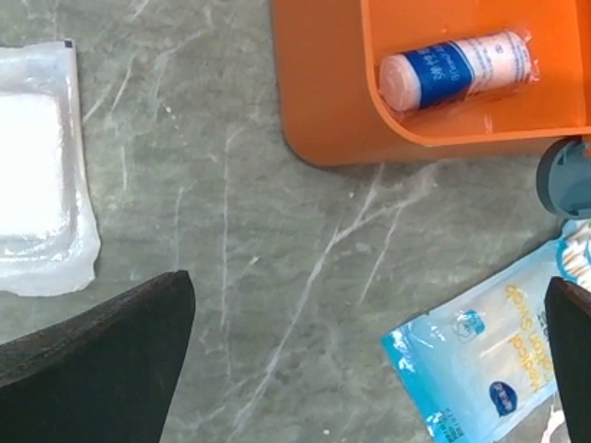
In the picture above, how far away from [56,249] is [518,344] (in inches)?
9.78

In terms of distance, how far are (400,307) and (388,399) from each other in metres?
0.051

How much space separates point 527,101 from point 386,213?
0.118 meters

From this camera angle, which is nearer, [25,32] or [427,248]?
[25,32]

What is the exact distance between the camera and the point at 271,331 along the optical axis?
1.056ft

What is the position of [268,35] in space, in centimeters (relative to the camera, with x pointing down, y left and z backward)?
(-9.5, 1.3, -32.3)

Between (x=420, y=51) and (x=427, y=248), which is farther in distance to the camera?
(x=427, y=248)

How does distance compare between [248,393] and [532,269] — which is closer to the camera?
[248,393]

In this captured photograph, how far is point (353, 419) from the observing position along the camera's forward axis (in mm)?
334

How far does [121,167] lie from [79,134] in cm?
2.3

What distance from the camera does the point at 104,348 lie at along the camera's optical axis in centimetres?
11.0

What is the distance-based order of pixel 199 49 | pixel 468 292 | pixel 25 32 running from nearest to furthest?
pixel 25 32, pixel 199 49, pixel 468 292

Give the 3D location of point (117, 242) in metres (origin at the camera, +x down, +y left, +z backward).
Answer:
(0.010, 0.080, -0.301)

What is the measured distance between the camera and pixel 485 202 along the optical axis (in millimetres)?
360

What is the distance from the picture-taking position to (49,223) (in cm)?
27.9

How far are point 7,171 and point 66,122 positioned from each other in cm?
3.1

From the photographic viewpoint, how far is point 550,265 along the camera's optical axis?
0.359 meters

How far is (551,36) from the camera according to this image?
1.225 feet

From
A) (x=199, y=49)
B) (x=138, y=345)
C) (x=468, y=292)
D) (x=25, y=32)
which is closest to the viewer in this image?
(x=138, y=345)

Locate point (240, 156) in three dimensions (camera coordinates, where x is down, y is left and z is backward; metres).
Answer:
(-0.033, 0.026, -0.318)

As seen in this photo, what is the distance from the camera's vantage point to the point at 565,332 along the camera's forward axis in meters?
0.125

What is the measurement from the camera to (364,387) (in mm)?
336

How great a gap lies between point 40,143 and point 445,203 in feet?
0.677
